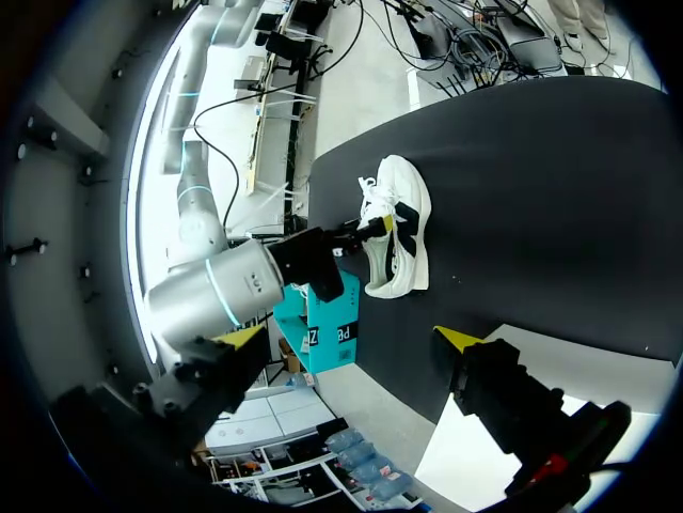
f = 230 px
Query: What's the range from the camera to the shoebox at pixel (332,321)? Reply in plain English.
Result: Seen from the camera, the shoebox at pixel (332,321) lies at a depth of 59.3 centimetres.
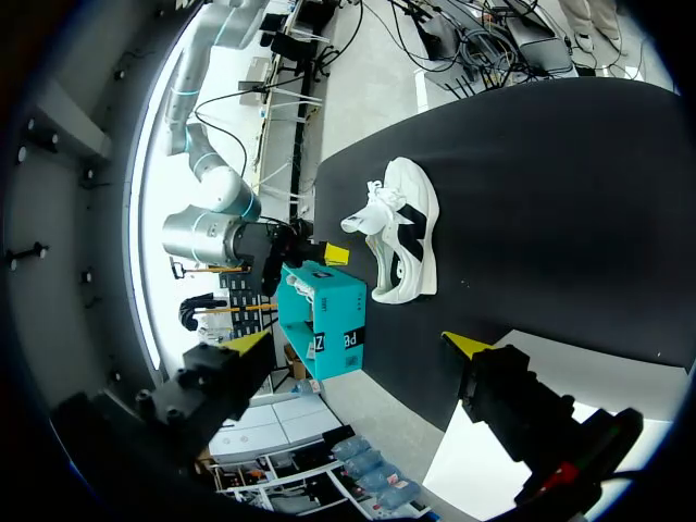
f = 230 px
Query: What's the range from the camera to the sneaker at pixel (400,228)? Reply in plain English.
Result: Seen from the camera, the sneaker at pixel (400,228) lies at a depth of 39.3 centimetres.
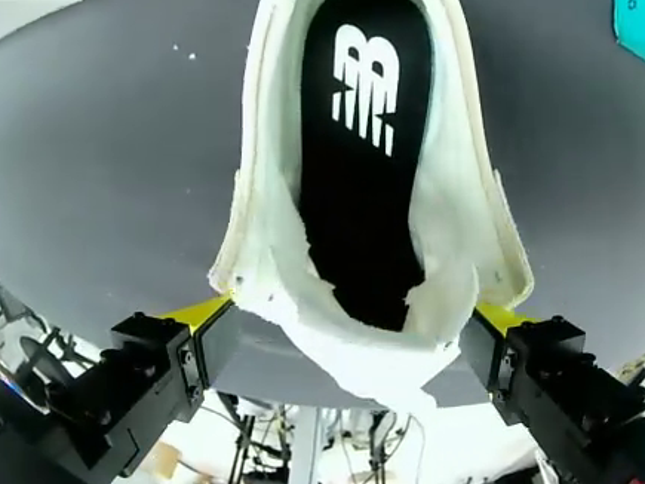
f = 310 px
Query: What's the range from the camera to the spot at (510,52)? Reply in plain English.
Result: Seen from the camera, the spot at (510,52) lies at a depth of 13.9 centimetres.
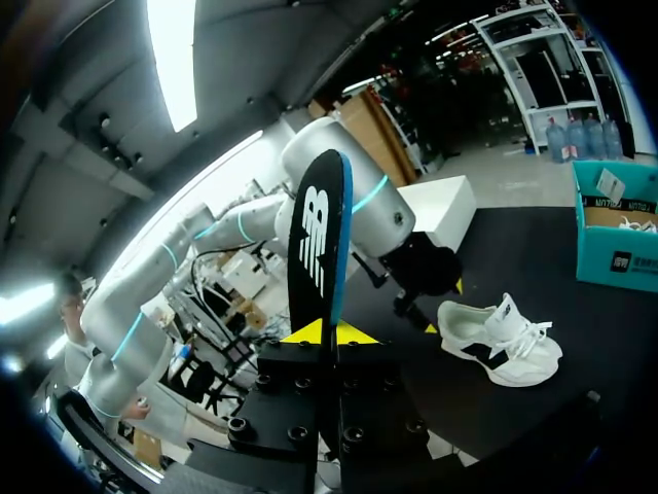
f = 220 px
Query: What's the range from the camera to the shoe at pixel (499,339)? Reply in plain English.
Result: Seen from the camera, the shoe at pixel (499,339) lies at a depth of 27.3 centimetres.
